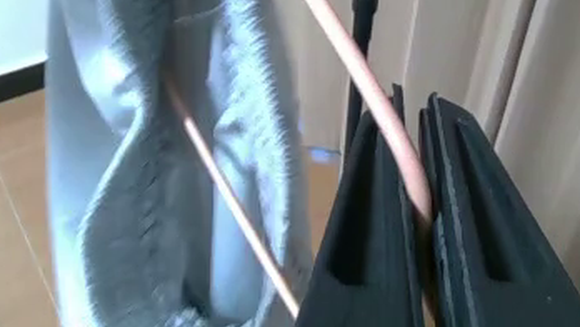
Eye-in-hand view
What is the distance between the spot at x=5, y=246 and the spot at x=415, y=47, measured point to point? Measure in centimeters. ~111.7 centimeters
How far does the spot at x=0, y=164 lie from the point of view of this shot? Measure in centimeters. Its depth is about 165.0 centimeters.
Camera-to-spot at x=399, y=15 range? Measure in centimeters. About 94.7 centimeters from the camera.
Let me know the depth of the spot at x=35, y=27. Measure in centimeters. About 179.0 centimeters.
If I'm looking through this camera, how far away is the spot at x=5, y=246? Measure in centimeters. It's roughly 145.7 centimeters from the lens.
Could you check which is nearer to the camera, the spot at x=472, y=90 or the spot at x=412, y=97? I'd say the spot at x=472, y=90.
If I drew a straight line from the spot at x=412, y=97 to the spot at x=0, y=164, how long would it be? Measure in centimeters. My estimate is 120.2 centimeters.
